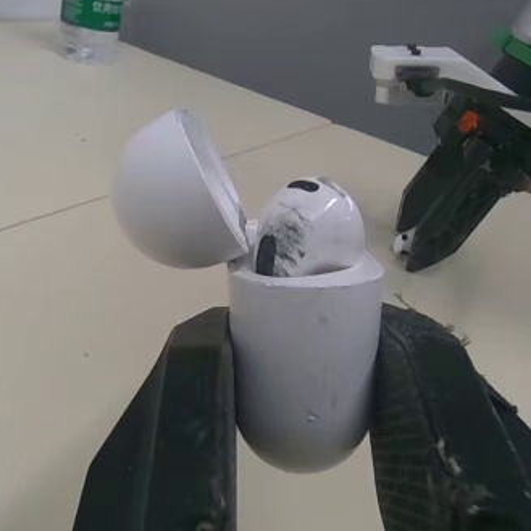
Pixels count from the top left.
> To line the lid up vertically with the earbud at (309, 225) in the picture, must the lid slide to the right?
yes
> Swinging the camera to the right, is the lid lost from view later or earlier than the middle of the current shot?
earlier
